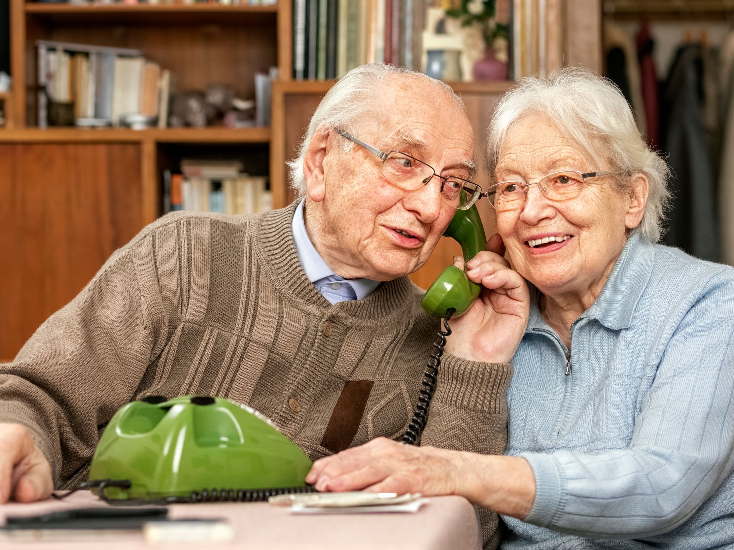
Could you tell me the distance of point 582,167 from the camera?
5.16ft

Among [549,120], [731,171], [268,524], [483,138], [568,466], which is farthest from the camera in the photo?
[731,171]

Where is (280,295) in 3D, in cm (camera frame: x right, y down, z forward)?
(-18, 4, 166)

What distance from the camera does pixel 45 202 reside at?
3.21m

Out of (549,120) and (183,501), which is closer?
(183,501)

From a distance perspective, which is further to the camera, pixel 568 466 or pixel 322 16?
pixel 322 16

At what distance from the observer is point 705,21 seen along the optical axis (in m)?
4.06

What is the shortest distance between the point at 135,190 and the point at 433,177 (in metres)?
1.93

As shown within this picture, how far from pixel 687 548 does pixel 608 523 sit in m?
0.27

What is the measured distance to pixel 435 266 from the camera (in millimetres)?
3044

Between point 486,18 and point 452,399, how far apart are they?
210 cm

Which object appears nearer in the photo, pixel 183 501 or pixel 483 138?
pixel 183 501

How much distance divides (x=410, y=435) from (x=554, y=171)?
58 cm

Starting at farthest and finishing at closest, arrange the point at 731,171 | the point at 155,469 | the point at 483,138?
the point at 731,171, the point at 483,138, the point at 155,469

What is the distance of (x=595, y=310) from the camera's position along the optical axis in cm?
155

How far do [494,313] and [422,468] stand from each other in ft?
2.13

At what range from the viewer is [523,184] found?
1622 mm

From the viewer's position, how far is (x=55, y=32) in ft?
12.0

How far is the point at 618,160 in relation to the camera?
160 cm

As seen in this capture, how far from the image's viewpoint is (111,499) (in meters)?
1.04

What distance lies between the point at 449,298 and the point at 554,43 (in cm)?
178

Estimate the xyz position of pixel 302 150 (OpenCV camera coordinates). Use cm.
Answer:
(-14, -27, 182)

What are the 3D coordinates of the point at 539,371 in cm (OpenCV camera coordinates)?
(35, 19, 165)
